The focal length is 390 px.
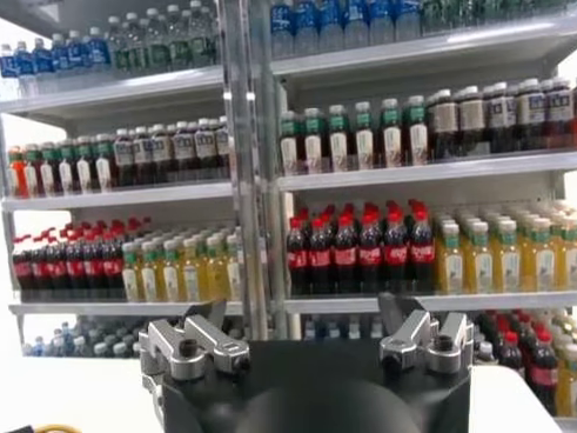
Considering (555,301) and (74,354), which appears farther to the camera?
(74,354)

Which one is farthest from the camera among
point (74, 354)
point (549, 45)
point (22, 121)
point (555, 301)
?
point (22, 121)

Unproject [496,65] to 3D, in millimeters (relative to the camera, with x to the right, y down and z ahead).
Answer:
(678, -492, 1259)

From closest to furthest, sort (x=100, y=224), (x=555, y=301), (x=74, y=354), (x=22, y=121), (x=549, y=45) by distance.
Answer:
1. (x=555, y=301)
2. (x=549, y=45)
3. (x=74, y=354)
4. (x=100, y=224)
5. (x=22, y=121)

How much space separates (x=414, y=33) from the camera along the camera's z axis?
1.091 meters

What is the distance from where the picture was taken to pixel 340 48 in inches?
44.94

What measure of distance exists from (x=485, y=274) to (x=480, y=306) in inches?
3.33

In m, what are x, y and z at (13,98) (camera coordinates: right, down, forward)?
(-0.951, -0.408, 1.354)

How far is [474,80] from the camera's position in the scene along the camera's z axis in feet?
4.239

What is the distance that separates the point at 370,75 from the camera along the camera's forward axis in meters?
1.241

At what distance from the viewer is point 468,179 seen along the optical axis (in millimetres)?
1322

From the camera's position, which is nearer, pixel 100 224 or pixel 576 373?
pixel 576 373

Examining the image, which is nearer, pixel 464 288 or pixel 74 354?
pixel 464 288

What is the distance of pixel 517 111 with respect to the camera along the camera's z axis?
100.6 centimetres

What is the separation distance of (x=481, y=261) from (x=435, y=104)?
439mm

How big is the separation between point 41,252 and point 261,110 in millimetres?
889

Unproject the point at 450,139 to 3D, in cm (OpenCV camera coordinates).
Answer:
(44.0, -20.9, 105.2)

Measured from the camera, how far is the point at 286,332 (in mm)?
1137

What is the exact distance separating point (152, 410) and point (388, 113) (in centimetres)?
90.7

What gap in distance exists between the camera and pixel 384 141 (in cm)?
108.0

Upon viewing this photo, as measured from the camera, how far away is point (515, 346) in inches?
39.51

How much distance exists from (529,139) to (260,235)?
2.467ft

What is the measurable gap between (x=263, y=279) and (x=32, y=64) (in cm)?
110.2
